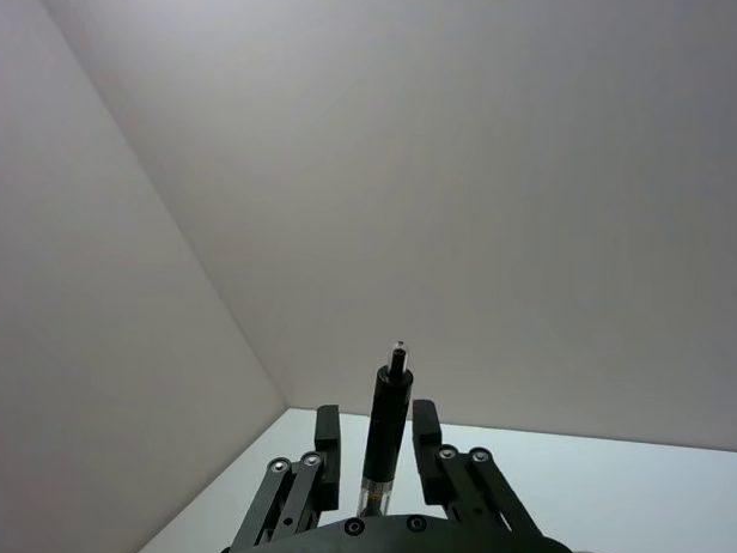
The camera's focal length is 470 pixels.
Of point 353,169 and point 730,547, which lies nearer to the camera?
Point 730,547, it seems.

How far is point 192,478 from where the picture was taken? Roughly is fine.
33 in.

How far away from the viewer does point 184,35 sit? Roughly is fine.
The depth is 27 in.

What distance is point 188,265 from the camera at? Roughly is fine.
Looks like 36 in.

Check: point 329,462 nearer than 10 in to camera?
yes

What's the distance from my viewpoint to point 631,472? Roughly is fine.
Approximately 22 in.

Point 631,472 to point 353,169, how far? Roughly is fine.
Close to 20 in.

